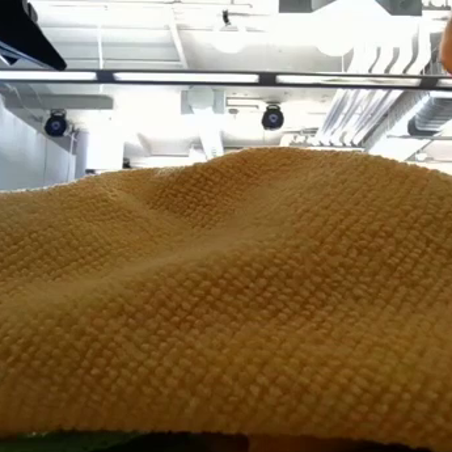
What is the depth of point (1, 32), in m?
0.401
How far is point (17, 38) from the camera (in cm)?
40.8
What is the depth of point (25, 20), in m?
0.409
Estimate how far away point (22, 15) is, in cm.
40.6
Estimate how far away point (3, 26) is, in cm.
40.2
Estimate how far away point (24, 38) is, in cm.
41.0
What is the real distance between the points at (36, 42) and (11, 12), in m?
0.033
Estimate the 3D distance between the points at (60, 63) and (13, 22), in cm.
5.2
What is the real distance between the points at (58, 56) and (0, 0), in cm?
6.3
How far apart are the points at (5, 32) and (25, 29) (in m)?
0.018
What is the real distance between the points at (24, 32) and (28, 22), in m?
0.010
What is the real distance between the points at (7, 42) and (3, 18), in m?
0.021
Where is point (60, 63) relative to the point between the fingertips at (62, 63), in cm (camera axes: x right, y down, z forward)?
0.0, 0.2, -0.4
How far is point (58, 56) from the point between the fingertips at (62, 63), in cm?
0.7
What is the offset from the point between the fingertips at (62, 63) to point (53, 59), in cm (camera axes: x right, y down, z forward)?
-0.6, -0.1, -0.7
